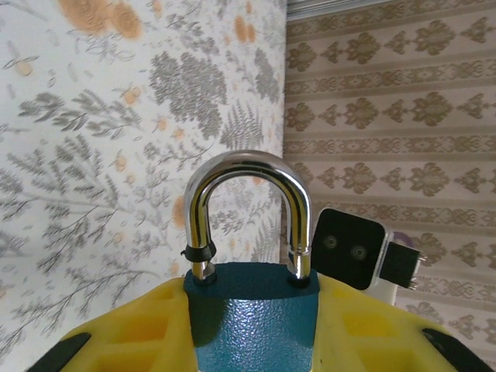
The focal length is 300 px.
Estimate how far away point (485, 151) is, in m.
0.562
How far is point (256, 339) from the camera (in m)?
0.076
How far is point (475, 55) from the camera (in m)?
0.567
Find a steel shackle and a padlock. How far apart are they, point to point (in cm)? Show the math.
Steel shackle: at (226, 166), depth ≈ 7.1 cm
Padlock: at (253, 309), depth ≈ 7.4 cm
Offset across the image ≈ 3.6 cm
Depth offset = 7.4 - 7.1 = 0.3 cm
Total distance = sqrt(offset across the image^2 + depth offset^2) = sqrt(3.6^2 + 0.3^2) = 3.6 cm
